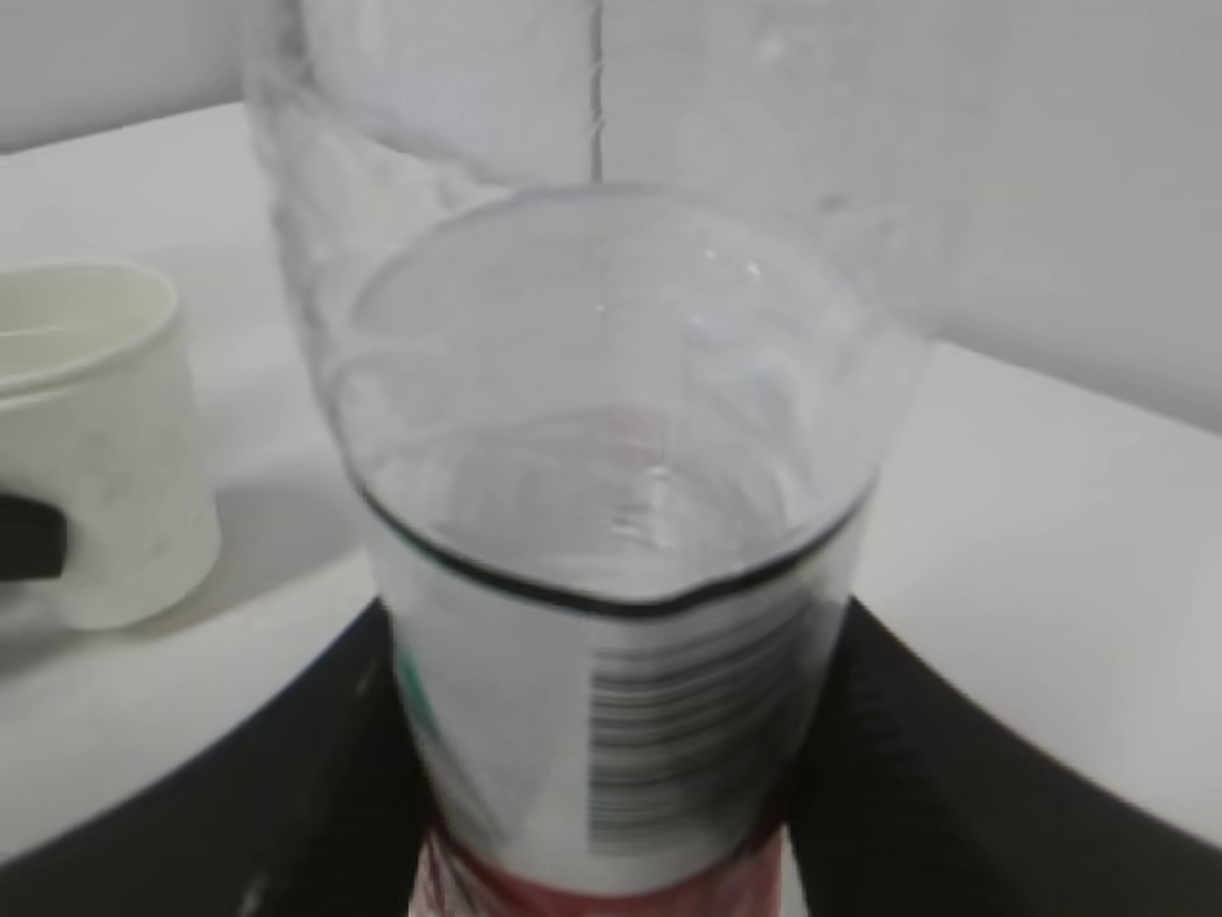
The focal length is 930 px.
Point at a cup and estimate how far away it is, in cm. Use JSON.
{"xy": [84, 438], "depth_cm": 25.1}
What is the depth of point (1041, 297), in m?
0.425
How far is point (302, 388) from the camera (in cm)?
41.1
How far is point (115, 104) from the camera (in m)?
0.787
